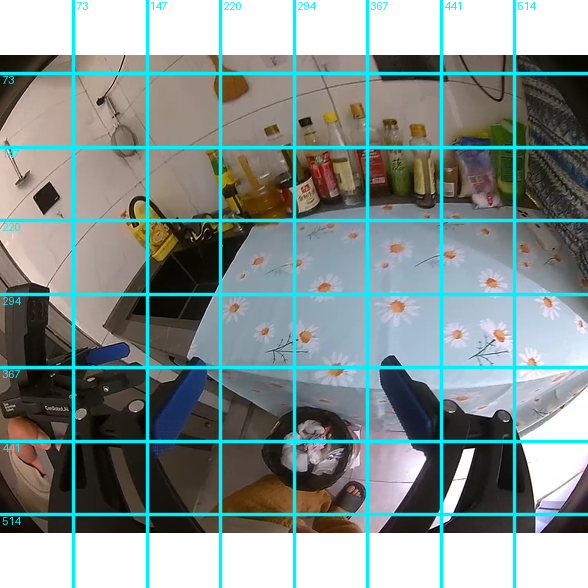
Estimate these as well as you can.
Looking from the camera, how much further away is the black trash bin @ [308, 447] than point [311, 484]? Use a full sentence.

The extra depth of the black trash bin @ [308, 447] over point [311, 484] is 9.1 centimeters.

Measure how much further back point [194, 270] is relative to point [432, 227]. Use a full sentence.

Taking point [432, 227] as the reference, point [194, 270] is farther away by 46.1 centimeters.

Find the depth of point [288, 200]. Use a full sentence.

In camera coordinates, point [288, 200] has a depth of 54.5 centimeters.

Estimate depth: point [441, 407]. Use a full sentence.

Point [441, 407] has a depth from the camera of 6.6 centimeters.

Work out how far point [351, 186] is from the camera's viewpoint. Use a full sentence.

Point [351, 186] sits 48.5 centimeters from the camera.

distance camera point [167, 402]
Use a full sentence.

From the viewpoint of this photo, point [167, 402] is 7.5 centimeters away.

